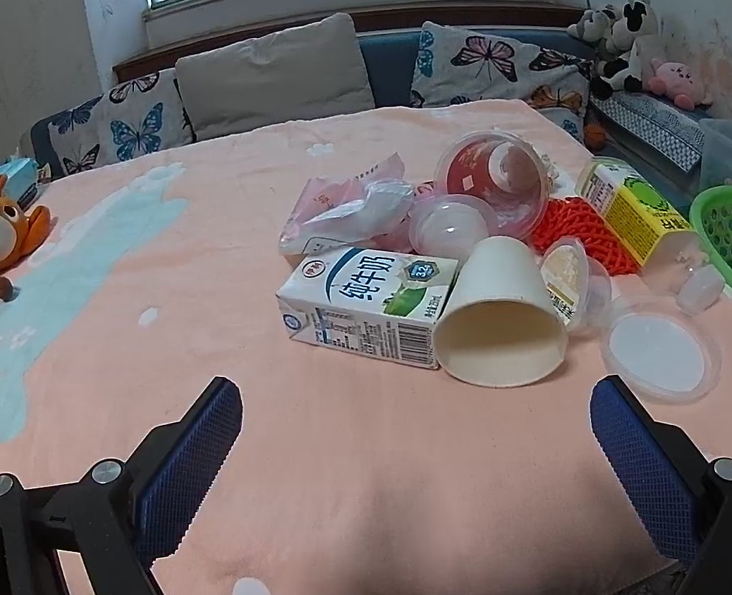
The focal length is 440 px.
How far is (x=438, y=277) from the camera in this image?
0.886 feet

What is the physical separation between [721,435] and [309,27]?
1.367 metres

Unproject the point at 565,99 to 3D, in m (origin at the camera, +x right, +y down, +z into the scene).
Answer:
(0.628, -0.627, 1.174)

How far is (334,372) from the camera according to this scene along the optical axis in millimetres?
276

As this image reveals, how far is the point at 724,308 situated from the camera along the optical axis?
256mm

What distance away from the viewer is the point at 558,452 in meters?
0.208

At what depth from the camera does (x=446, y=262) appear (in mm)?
279

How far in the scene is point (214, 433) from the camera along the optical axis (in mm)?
98

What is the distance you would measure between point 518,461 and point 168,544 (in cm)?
18.7

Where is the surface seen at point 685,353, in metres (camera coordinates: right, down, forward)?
(0.215, 0.044, 0.237)

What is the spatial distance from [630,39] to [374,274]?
1396mm

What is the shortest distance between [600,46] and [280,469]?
1.607 meters

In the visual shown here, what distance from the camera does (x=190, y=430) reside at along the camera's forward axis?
89 millimetres

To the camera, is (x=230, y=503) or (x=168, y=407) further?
(x=168, y=407)

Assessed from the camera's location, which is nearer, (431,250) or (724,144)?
(431,250)

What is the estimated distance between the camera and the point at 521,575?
0.533 feet

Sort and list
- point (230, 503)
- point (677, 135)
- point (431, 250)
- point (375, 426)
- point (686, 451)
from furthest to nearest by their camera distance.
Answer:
point (677, 135) → point (431, 250) → point (375, 426) → point (230, 503) → point (686, 451)
